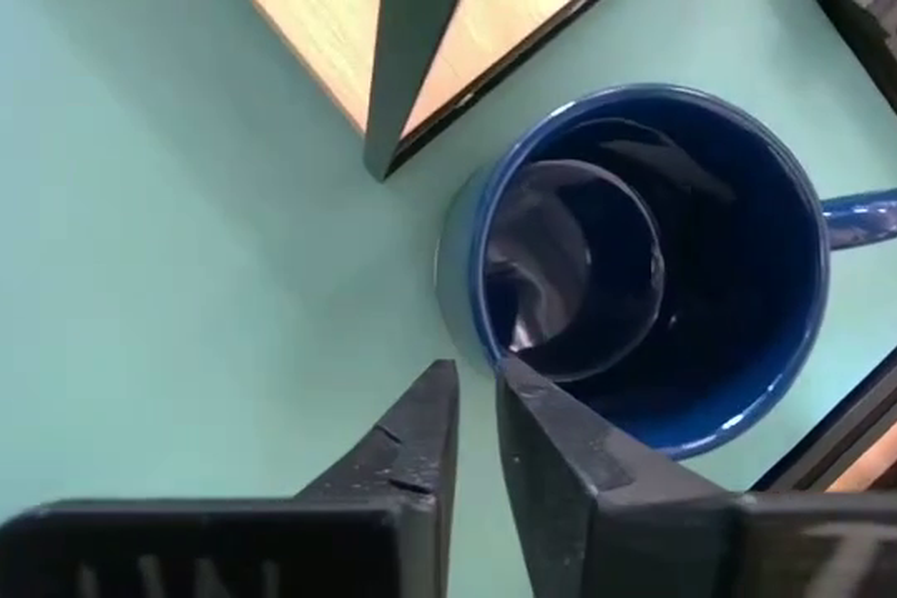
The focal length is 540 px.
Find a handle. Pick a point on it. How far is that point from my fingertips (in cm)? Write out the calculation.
Where the fingertips would meet: pixel (487, 390), depth ≈ 10.9 cm
Handle: pixel (872, 216), depth ≈ 18.5 cm
Forward = object depth - fingertip depth = 18.5 - 10.9 = 7.6 cm
Right of the fingertips ≈ 14.1 cm
Down from the fingertips ≈ -4.7 cm
Total distance = √(forward² + right² + down²) = √(7.6² + 14.1² + (-4.7)²) = 16.7 cm
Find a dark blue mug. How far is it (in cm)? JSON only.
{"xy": [643, 233], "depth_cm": 20.8}
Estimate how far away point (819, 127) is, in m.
0.257
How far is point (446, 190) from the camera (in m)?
0.234
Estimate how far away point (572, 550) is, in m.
0.068
